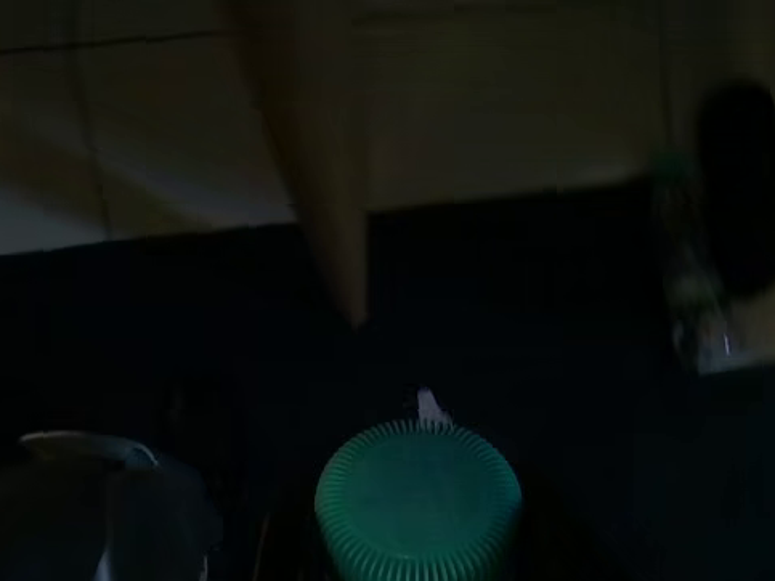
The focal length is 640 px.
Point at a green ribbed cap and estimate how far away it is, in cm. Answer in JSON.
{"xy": [417, 499], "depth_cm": 8.5}
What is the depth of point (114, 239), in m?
0.580
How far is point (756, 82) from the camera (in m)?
0.567
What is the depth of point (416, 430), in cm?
9.7
